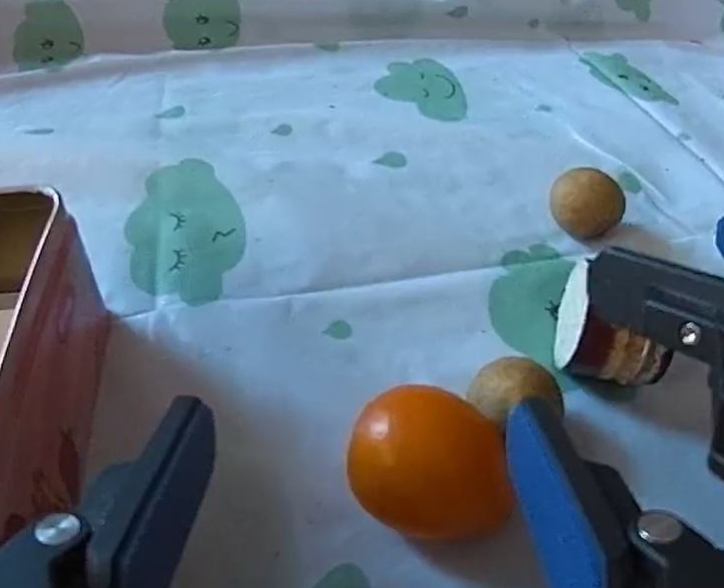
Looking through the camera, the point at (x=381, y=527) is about 14 centimeters away.
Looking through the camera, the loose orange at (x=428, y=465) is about 12 centimeters away.
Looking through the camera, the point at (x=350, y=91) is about 28 centimeters away.
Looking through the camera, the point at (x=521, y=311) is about 19 centimeters away.
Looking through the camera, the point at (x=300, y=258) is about 20 centimeters away.
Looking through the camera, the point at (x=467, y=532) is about 13 centimeters away.
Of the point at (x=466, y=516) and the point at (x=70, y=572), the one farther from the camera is the point at (x=466, y=516).
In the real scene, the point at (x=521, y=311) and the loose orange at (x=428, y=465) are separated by 8 centimeters, point to point.
